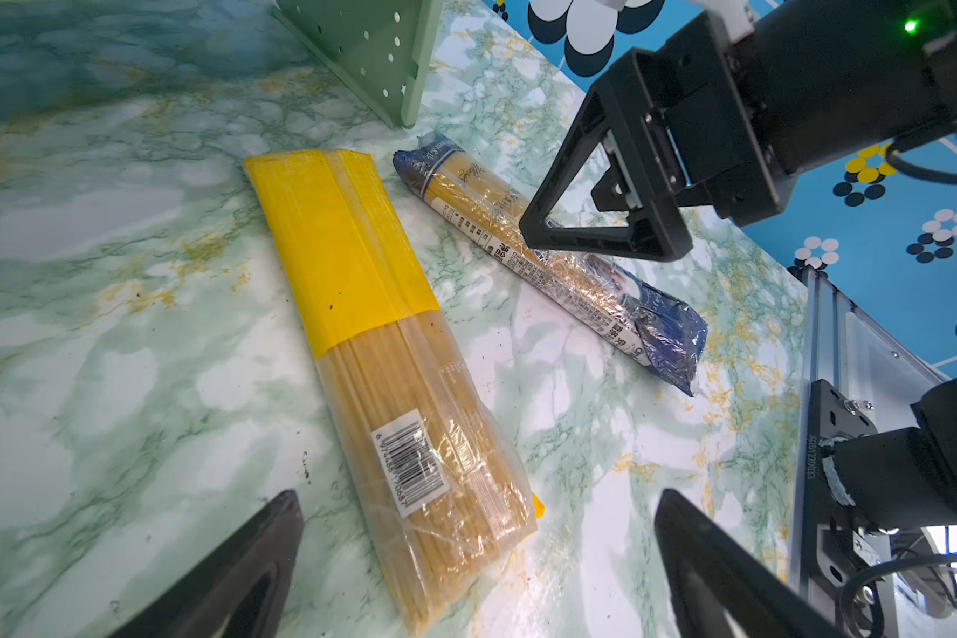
<question>Measure how far the yellow-topped bag @ x=438, y=473 is from the gripper's fingertips. Report lengths in centimetres.</question>
<answer>8.3</answer>
<question>Relative to where the hand is now, is the white label @ x=617, y=331 left or right?</question>
<answer>right</answer>
<question>What is the forward (approach-axis) distance from the jaw tips to the white label @ x=617, y=331 in centimetres?</question>
<answer>18.1</answer>
